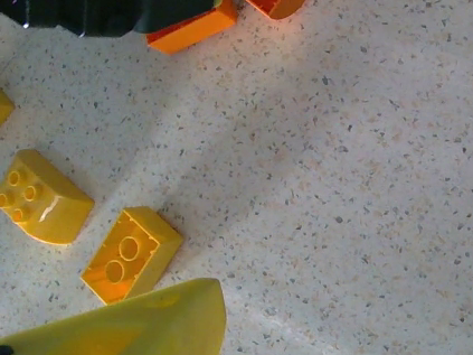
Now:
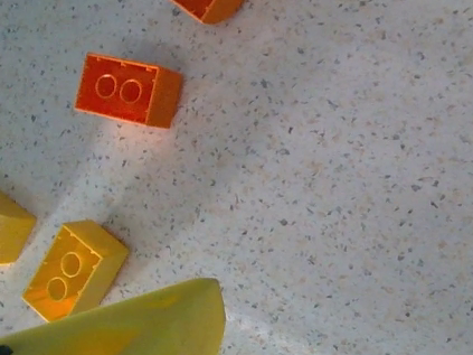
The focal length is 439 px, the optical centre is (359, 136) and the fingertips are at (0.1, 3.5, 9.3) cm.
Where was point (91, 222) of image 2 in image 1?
[147, 208]
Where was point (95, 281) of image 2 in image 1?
[151, 266]
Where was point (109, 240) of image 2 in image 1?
[165, 227]
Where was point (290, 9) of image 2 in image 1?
[354, 8]
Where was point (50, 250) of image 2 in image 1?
[109, 233]
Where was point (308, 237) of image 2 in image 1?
[362, 236]
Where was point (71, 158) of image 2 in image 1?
[130, 145]
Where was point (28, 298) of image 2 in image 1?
[87, 278]
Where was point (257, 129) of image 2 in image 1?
[316, 125]
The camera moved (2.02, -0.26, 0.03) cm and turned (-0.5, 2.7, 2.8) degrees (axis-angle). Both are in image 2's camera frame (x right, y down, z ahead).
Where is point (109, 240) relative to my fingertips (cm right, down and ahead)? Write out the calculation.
In image 1: (165, 227)
Lens distortion: small
With the camera's turn undone = (165, 227) rotated by (0.5, -2.7, -2.8) degrees = (145, 235)
Disparity in x = 145 − 109 = 36 px
Pixels from centre = 145 − 359 = -214 px
Depth = (focal length × move right − pixels from centre × move ahead) / disparity = (439 × 2.02 − (-214) × 0.03) / 36 = (886.78 − (-6.42)) / 36 = 893.2 / 36 = 24.8 cm
Right of the camera ≈ -14.3 cm
Down from the camera ≈ 5.9 cm
From the fingertips = (right, down, depth) − fingertips = (-14.3, 5.9, 24.8) − (0.1, 3.5, 9.3) = (-14.4, 2.4, 15.5) cm
Between the fingers? no
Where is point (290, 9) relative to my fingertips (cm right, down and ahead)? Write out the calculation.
In image 1: (354, 8)
Lens distortion: small
With the camera's turn undone = (354, 8) rotated by (0.5, -2.7, -2.8) degrees = (327, 4)
Disparity in x = 327 − 290 = 37 px
Pixels from centre = 327 − 359 = -32 px
Depth = (focal length × move right − pixels from centre × move ahead) / disparity = (439 × 2.02 − (-32) × 0.03) / 37 = (886.78 − (-0.96)) / 37 = 887.74 / 37 = 24.0 cm
Right of the camera = (x − centre x) × depth / focal length = (290 − 359) × 24.0 / 439 = -3.8 cm
Down from the camera = (y − centre y) × depth / focal length = (9 − 136) × 24.0 / 439 = -6.9 cm
From the fingertips = (right, down, depth) − fingertips = (-3.8, -6.9, 24.0) − (0.1, 3.5, 9.3) = (-3.9, -10.4, 14.7) cm
Between the fingers? no
